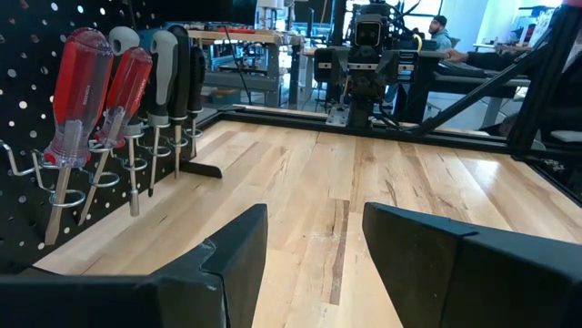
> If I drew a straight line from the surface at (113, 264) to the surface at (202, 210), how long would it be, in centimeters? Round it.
Roughly 13 cm.
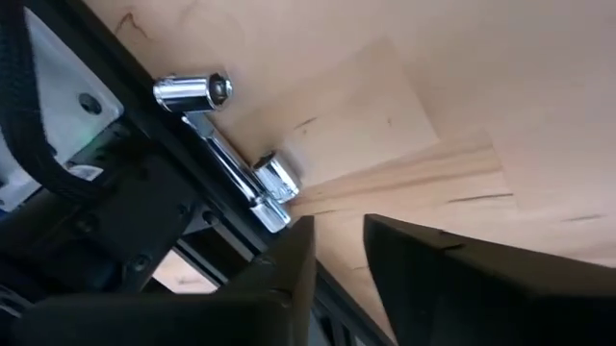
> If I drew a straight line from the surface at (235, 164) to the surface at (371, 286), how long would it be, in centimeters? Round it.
Roughly 12 cm.
